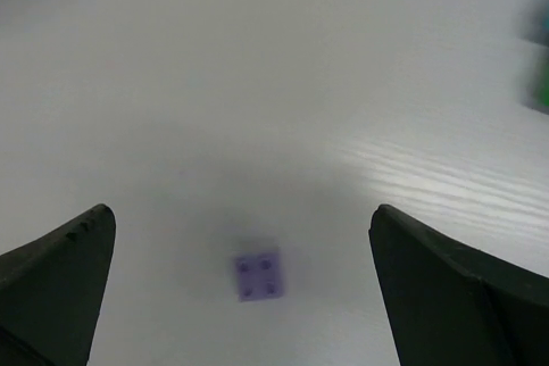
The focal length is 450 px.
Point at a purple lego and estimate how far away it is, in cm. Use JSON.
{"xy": [258, 272], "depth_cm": 32.1}
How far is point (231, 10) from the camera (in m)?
0.344
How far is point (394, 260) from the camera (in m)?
0.122
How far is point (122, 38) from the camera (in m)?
0.361
